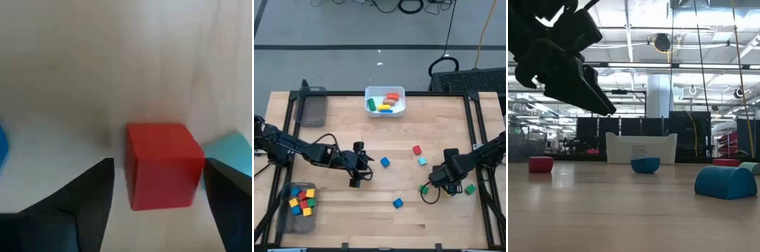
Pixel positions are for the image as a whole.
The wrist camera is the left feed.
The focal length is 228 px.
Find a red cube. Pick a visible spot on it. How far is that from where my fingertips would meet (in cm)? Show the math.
Where the fingertips would meet: at (159, 166), depth ≈ 10.9 cm
Red cube: at (162, 165), depth ≈ 9.2 cm
Forward = object depth - fingertip depth = 9.2 - 10.9 = -1.7 cm
Right of the fingertips ≈ 0.0 cm
Down from the fingertips ≈ -0.3 cm
Distance = √(forward² + right² + down²) = √((-1.7)² + 0.0² + (-0.3)²) = 1.7 cm
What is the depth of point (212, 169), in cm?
9.3
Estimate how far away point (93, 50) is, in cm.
9.3
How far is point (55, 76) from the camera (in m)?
0.095
